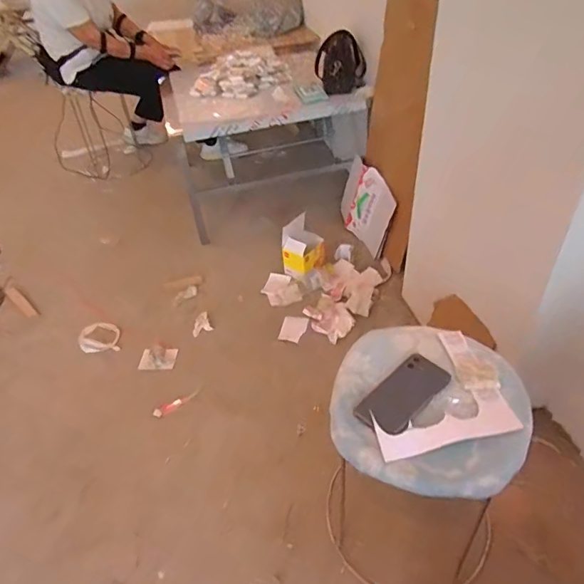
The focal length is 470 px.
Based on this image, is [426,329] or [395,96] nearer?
[426,329]

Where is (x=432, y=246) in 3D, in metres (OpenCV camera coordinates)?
(0.390, -0.127, 1.290)

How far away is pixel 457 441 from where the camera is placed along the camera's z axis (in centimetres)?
66.7

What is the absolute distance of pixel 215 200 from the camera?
6.120 ft

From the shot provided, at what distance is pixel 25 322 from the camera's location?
149.9 centimetres

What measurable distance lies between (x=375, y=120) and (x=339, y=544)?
1257mm

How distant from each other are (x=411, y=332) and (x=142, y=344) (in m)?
0.895

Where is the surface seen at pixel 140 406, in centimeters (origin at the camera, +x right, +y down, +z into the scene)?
(-41.0, 31.0, 126.0)

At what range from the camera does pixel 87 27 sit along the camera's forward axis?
1719 mm

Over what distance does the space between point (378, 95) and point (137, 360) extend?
1127 millimetres

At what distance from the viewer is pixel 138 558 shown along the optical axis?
988mm

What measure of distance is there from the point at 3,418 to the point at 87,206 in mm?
998

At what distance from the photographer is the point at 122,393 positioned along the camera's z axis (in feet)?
4.258

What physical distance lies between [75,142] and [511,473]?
2213 millimetres

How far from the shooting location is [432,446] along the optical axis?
667 mm

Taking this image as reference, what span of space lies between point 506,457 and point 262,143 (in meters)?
1.922

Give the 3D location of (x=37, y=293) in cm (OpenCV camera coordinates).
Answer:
(-88.0, 0.6, 160.9)

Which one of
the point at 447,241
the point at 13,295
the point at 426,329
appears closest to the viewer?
the point at 426,329

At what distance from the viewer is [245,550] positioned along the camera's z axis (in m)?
0.988

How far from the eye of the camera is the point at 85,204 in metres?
1.976

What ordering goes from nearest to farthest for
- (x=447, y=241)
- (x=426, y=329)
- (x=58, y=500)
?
(x=426, y=329) → (x=58, y=500) → (x=447, y=241)

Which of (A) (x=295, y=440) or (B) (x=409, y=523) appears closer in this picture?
(B) (x=409, y=523)

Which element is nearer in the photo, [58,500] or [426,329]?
[426,329]
